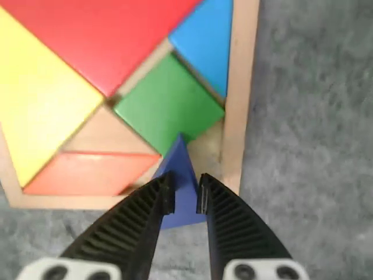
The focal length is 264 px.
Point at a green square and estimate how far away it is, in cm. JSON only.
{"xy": [169, 108], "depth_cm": 12.2}
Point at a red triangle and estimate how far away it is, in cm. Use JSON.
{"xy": [99, 34], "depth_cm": 10.9}
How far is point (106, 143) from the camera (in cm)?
13.1
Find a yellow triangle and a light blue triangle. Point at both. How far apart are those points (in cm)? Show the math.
Yellow triangle: pixel (41, 99), depth ≈ 12.2 cm
Light blue triangle: pixel (207, 46), depth ≈ 11.1 cm
Offset in the image plane ≈ 7.7 cm
Depth offset = 12.2 − 11.1 = 1.1 cm
Distance = √(offset in the image plane² + depth offset²) = √(7.7² + 1.1²) = 7.8 cm
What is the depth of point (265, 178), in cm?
13.9
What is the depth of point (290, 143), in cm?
12.9
